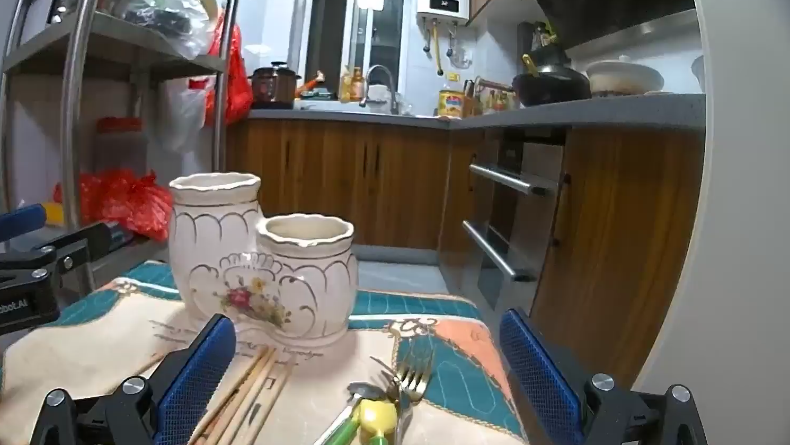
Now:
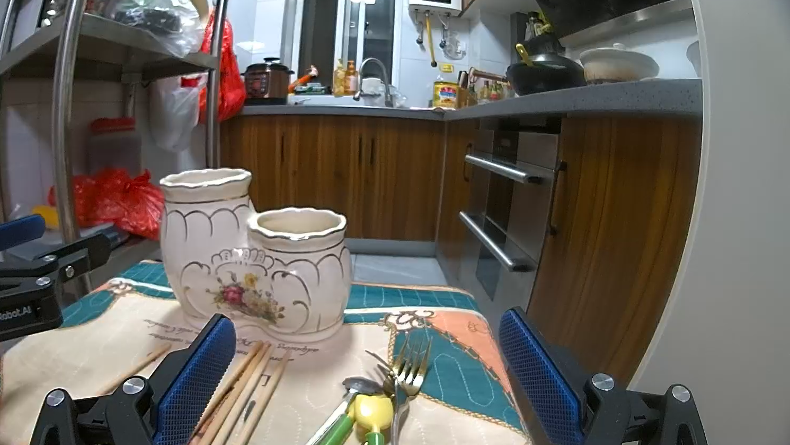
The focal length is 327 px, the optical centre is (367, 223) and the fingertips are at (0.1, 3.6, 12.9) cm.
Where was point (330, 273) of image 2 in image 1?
[337, 279]
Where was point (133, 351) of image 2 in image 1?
[137, 352]
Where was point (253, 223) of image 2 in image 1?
[261, 228]
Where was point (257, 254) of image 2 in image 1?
[265, 259]
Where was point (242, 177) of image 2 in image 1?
[252, 182]
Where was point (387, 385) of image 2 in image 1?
[391, 390]
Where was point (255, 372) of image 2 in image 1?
[260, 375]
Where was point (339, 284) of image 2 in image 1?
[346, 291]
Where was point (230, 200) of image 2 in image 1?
[240, 204]
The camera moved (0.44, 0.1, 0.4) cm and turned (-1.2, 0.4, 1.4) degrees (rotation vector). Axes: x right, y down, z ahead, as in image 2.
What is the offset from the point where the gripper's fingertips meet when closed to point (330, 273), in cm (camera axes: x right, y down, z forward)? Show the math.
Same point in image 1: (337, 279)
Lens distortion: small
With the camera's turn undone = (337, 279) rotated by (1.2, -0.4, -1.4) degrees = (336, 273)
Parallax in x = 336 - 330 = 6 px, too small to triangulate
Estimated depth ≈ 24.7 cm
Right of the camera = (x - centre x) × depth / focal length = (330 - 367) × 24.7 / 327 = -2.8 cm
Down from the camera = (y - centre y) × depth / focal length = (273 - 223) × 24.7 / 327 = 3.8 cm
Offset = (right, down, depth) - fingertips = (-2.8, 3.8, 24.7) - (0.1, 3.6, 12.9) = (-2.9, 0.2, 11.8) cm
Between the fingers? no
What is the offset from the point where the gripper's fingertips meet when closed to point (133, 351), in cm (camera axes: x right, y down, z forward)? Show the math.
Same point in image 1: (137, 352)
Lens distortion: too large to triangulate
Estimated depth ≈ 20.8 cm
Right of the camera ≈ -19.8 cm
Down from the camera ≈ 10.8 cm
Offset = (right, down, depth) - fingertips = (-19.8, 10.8, 20.8) - (0.1, 3.6, 12.9) = (-19.9, 7.2, 7.9) cm
Between the fingers? no
